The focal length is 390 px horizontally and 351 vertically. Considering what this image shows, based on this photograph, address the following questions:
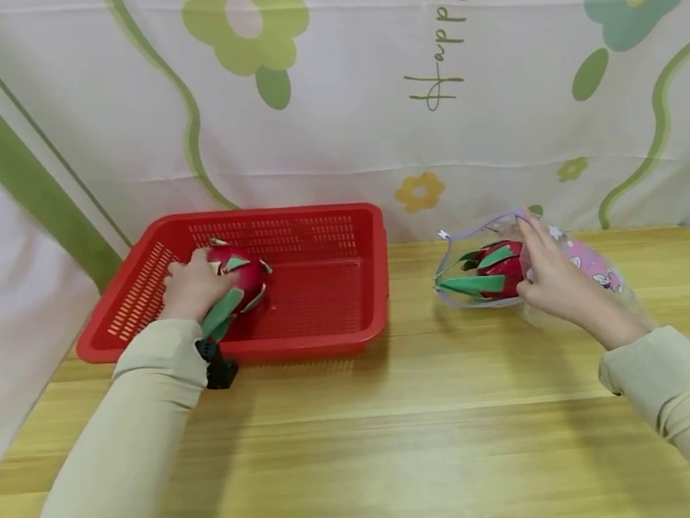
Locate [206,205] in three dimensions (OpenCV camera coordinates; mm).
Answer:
(-204, -89, 627)

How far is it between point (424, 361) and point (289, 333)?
19.4 cm

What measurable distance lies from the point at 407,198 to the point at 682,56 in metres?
0.396

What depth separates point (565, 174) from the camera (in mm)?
548

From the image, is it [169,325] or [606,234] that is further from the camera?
[606,234]

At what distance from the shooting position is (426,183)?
577mm

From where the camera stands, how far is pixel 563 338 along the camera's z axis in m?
0.492

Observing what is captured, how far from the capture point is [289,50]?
1.422 feet

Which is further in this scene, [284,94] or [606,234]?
[606,234]

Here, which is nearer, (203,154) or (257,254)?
(203,154)

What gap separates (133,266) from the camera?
0.567 metres

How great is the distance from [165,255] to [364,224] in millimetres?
300

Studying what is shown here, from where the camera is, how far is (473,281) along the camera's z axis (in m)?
0.485

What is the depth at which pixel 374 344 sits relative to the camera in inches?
21.26

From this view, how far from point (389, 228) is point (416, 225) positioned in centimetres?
5.8

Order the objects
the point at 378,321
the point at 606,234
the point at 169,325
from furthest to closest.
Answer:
the point at 606,234
the point at 378,321
the point at 169,325

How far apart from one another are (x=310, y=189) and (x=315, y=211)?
39mm

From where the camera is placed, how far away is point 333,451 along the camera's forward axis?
0.444 meters

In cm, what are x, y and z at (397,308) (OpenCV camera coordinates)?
(8.1, 8.3, 58.0)

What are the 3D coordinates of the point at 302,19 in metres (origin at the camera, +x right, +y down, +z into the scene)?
(-0.042, -0.273, 0.411)

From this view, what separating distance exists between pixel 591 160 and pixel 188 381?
591mm

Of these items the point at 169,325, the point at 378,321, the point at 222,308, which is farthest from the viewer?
the point at 222,308

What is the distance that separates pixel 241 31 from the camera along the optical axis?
0.420 m
